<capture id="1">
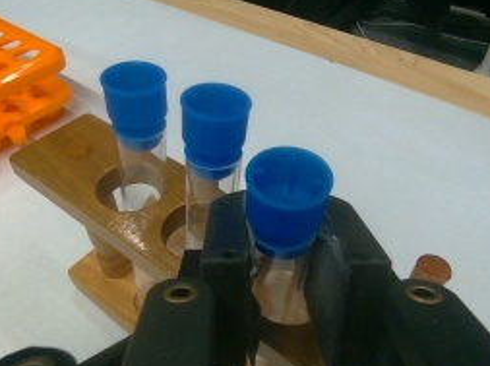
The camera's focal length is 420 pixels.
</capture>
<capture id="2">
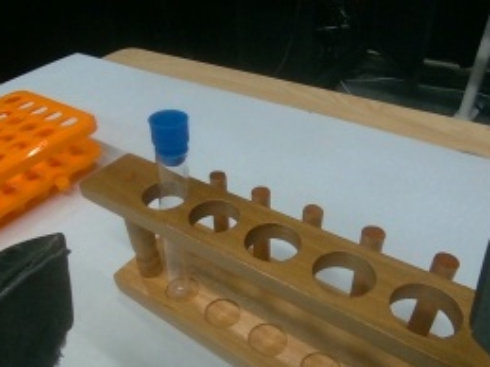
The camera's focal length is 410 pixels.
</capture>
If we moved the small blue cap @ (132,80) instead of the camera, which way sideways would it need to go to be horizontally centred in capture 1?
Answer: right
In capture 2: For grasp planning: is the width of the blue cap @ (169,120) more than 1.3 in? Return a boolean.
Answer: False
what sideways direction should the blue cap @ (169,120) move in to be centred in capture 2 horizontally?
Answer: right
